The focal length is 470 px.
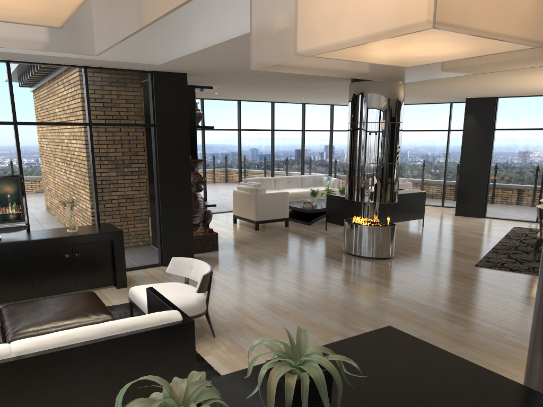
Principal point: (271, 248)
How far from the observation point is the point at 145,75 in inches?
249

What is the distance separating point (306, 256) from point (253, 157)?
521 centimetres

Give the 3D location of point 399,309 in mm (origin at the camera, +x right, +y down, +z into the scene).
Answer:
(1427, 682, 5239)

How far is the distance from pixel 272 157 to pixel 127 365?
1004cm

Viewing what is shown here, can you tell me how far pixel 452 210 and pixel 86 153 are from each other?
9.34 metres

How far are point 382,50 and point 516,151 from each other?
10912 millimetres

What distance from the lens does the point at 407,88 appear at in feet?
28.4

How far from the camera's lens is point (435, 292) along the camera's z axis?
19.1ft

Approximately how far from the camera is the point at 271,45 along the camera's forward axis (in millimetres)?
1056

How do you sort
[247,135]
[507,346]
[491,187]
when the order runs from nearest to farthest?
[507,346] < [491,187] < [247,135]

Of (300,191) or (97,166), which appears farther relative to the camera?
(300,191)

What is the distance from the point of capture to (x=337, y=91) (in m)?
9.29

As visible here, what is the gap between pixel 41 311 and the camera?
3.83 m

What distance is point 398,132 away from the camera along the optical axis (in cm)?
690

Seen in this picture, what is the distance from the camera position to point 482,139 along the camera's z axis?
10.7 meters

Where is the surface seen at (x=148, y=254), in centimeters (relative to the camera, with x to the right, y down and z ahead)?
(-180, 9, 687)

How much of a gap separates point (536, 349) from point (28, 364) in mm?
2710

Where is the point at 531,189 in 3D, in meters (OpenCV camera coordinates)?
(5.80, -1.31, 10.43)

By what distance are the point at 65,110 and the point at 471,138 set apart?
8804 mm

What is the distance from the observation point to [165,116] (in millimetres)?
6498

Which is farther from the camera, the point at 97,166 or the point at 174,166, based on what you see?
the point at 174,166

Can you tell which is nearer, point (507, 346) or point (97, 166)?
point (507, 346)

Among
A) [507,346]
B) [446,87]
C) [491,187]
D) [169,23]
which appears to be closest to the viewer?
[507,346]
